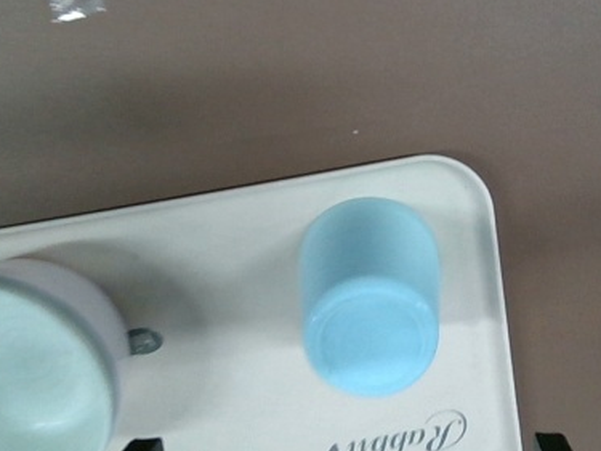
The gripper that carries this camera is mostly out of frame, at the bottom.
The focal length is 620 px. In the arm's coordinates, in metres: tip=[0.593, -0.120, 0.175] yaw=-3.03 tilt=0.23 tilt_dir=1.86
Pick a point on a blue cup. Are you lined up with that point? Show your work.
Blue cup: at (371, 254)
Spot straight below the gripper: (355, 298)
Gap right in the image: about 0.006 m
Gap up in the image: about 0.010 m
Image right, in the arm's axes = (cos(yaw), sin(yaw)) = (cos(-3.03), sin(-3.03)) = (-0.994, -0.111)
Image up, in the arm's axes = (-sin(yaw), cos(yaw)) = (0.111, -0.994)
Move = gap right * image right + gap up * image up = 0.006 * (-0.994, -0.111) + 0.010 * (0.111, -0.994) = (-0.005, -0.011) m
New position = tip + move = (0.593, -0.120) + (-0.005, -0.011) = (0.588, -0.131) m
Length of the move = sqrt((-0.005)^2 + (-0.011)^2) = 0.012 m
Lined up (within 0.02 m)? 0.012 < 0.02, so yes
